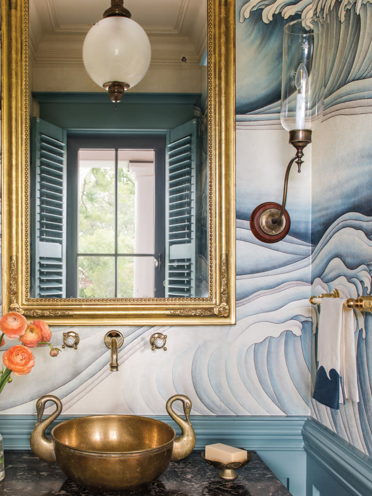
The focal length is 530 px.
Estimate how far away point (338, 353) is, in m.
1.404
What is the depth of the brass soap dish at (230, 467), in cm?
137.5
